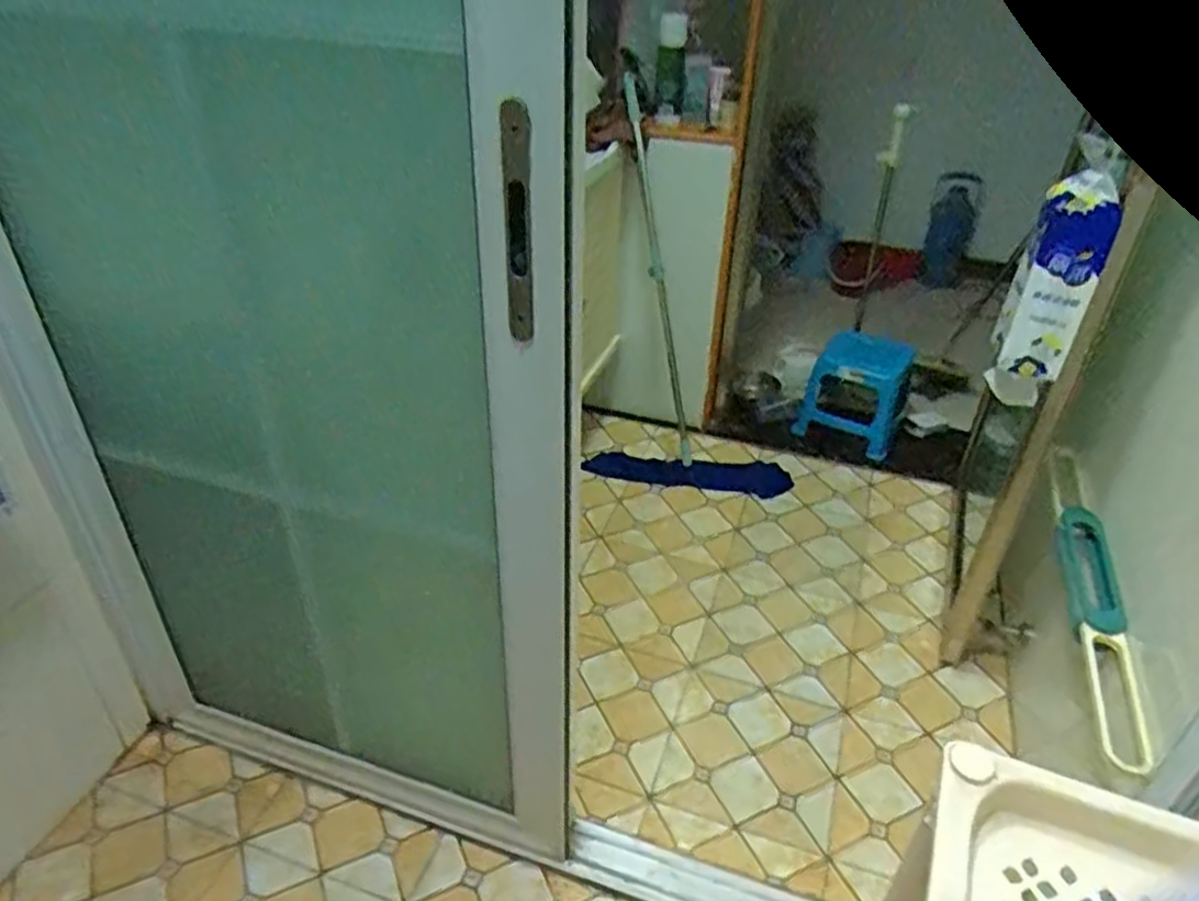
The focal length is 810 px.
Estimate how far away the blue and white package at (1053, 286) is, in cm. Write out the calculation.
Edges: (1098, 169), (1007, 405)
True span ≈ 38.5 cm
Span in pixels = √((1098 − 1007)² + (405 − 169)²) = 253 px
Distance = focal length × true span / span in pixels = 810 × 38.5 / 253 = 123.3 cm
